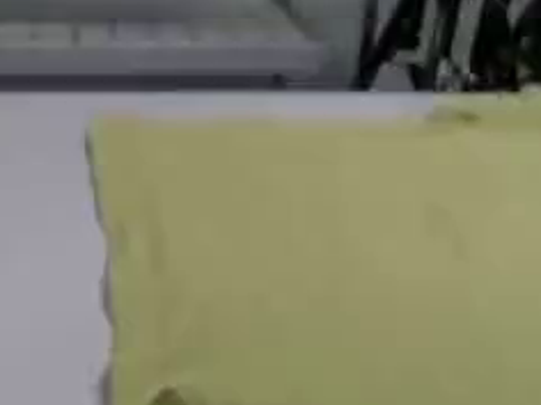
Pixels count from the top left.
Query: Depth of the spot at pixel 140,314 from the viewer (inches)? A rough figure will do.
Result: 13 inches.
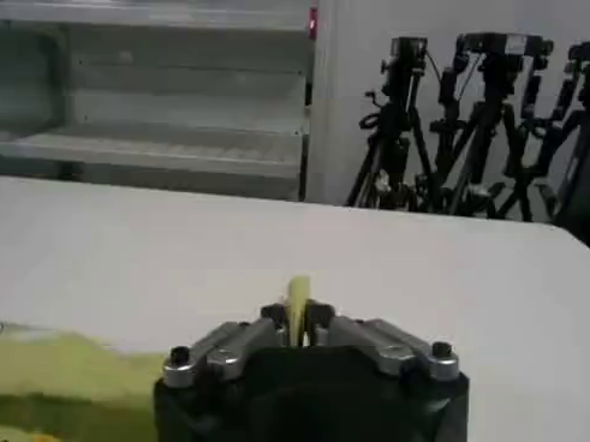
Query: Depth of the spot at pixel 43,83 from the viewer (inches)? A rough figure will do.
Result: 53 inches.
